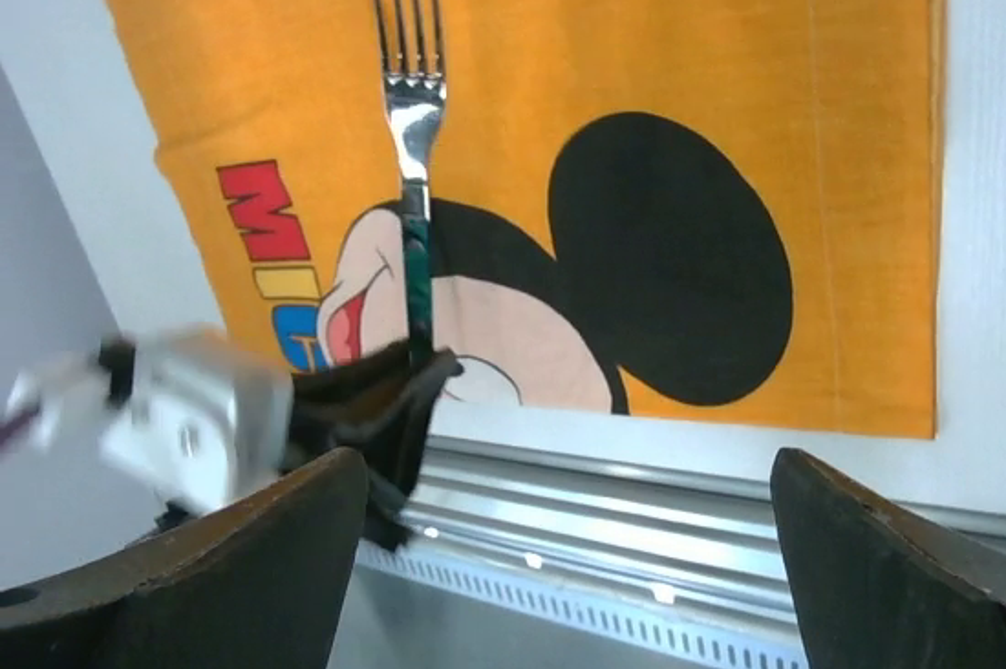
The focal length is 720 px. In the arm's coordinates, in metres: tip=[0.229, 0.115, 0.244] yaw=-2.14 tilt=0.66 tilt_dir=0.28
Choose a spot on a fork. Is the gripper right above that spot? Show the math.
Fork: pixel (412, 86)
Spot straight below the gripper: (825, 212)
Gap right in the image ≈ -0.237 m
Gap up in the image ≈ 0.042 m
Image right, in the arm's axes = (cos(yaw), sin(yaw)) = (cos(-2.14), sin(-2.14)) = (-0.539, -0.842)
Image up, in the arm's axes = (-sin(yaw), cos(yaw)) = (0.842, -0.539)
Move = gap right × image right + gap up × image up = -0.237 × (-0.539, -0.842) + 0.042 × (0.842, -0.539) = (0.163, 0.177) m
New position = tip + move = (0.229, 0.115) + (0.163, 0.177) = (0.392, 0.292) m
Length of the move = √(0.163² + 0.177²) = 0.241 m
Lined up (within 0.02 m)? 0.241 ≥ 0.02, so no
